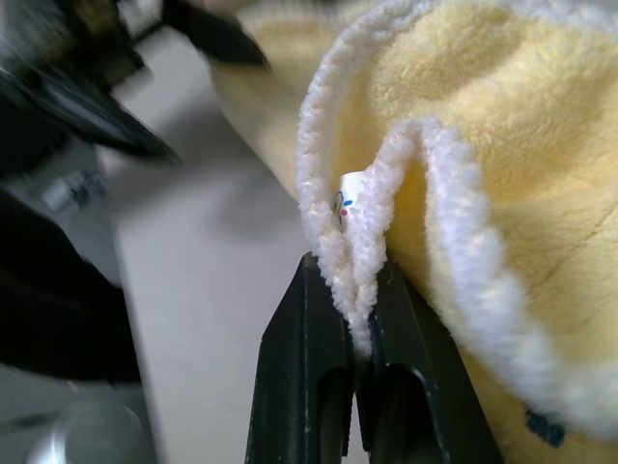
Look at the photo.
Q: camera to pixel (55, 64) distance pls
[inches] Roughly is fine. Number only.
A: 6
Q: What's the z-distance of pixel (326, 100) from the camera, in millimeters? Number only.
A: 92
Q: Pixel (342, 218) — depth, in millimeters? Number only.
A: 74
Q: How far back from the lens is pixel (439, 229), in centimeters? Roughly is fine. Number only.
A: 7
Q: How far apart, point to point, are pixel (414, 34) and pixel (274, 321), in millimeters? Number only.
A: 84
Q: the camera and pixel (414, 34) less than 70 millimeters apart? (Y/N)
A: N.
